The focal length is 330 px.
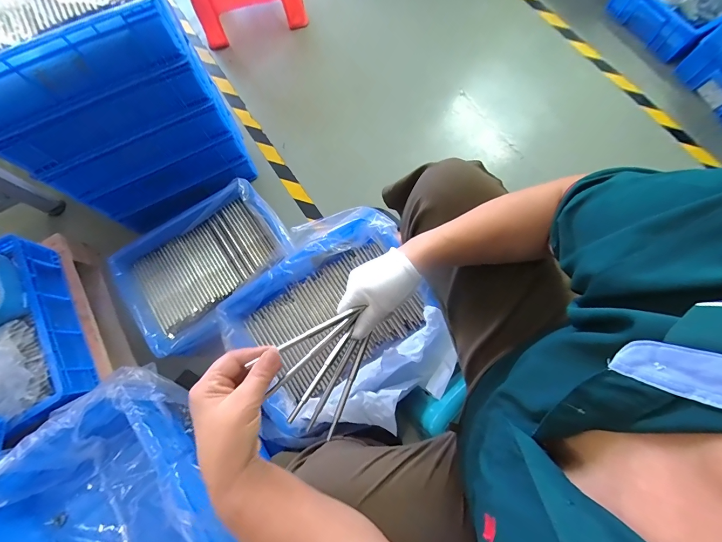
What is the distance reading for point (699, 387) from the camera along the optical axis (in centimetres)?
15.5

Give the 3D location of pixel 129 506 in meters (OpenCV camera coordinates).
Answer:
(-0.429, 0.436, 0.602)

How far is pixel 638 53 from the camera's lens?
1081 millimetres

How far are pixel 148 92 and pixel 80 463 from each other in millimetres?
721

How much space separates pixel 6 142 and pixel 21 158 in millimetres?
42

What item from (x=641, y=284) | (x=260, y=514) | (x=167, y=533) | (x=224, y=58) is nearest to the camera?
(x=641, y=284)

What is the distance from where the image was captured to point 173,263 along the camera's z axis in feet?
2.95

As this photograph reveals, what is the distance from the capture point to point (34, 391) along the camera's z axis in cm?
65.7

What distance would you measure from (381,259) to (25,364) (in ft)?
2.59

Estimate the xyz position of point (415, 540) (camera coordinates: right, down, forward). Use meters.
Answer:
(0.055, 0.275, 0.333)

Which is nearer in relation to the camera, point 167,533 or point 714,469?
point 714,469

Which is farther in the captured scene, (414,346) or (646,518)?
(414,346)

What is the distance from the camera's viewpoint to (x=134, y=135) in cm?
72.7

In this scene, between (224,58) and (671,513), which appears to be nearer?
(671,513)

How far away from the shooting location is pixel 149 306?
0.85m

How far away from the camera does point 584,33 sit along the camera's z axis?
4.041 ft

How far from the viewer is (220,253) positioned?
0.90 meters

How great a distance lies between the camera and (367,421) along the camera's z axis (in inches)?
24.58

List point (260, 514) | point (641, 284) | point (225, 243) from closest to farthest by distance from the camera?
point (641, 284), point (260, 514), point (225, 243)

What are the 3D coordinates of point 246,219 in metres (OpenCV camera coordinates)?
(-0.317, -0.141, 0.901)

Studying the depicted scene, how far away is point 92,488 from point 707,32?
1.72 m

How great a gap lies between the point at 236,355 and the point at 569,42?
154.1 cm

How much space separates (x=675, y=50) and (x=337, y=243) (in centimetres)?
110.8
